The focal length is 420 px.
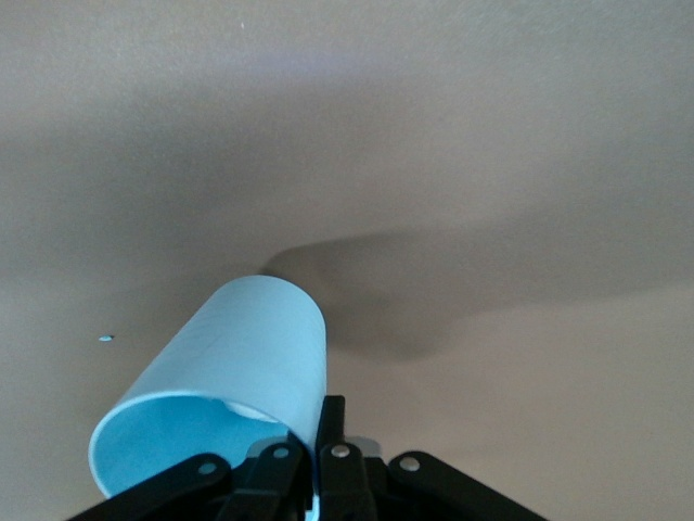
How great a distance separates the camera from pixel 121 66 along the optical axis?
0.585ft

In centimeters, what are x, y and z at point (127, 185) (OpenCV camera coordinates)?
(-10.9, -3.8, 20.4)

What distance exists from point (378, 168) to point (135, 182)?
0.390ft

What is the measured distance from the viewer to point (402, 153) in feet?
0.62

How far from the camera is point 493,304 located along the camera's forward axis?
8.75 inches

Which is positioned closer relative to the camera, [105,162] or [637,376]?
[105,162]

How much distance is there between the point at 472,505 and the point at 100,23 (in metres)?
0.21

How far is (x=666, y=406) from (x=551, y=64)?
212mm

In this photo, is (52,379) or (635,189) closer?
(635,189)

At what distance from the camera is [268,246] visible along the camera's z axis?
0.706 feet

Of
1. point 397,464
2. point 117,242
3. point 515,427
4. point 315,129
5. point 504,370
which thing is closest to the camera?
point 397,464

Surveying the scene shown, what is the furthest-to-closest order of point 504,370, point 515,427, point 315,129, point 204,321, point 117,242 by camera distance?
point 515,427 > point 504,370 > point 117,242 > point 315,129 > point 204,321

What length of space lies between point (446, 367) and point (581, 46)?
171 mm

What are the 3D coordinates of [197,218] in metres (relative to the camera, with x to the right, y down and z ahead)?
(-0.076, -0.022, 0.210)

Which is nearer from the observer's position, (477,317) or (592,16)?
(592,16)

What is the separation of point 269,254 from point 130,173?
7.7 centimetres

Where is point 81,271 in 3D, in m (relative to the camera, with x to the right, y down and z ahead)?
(-0.149, 0.005, 0.231)

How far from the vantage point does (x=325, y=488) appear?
9.4 centimetres

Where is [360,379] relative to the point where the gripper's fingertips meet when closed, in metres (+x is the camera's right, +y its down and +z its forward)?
(0.017, 0.011, 0.091)

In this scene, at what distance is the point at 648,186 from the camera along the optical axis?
0.19m

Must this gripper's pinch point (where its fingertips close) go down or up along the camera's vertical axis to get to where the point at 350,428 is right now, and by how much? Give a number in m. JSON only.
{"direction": "down", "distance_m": 0.050}

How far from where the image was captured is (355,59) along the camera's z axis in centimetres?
17.1

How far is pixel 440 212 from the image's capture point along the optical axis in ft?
0.66

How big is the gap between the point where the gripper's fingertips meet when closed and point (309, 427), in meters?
0.03

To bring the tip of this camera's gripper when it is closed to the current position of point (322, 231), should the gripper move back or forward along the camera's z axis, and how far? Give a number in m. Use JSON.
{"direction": "forward", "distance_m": 0.046}

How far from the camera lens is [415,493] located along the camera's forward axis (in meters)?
0.10

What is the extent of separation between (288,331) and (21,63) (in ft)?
0.54
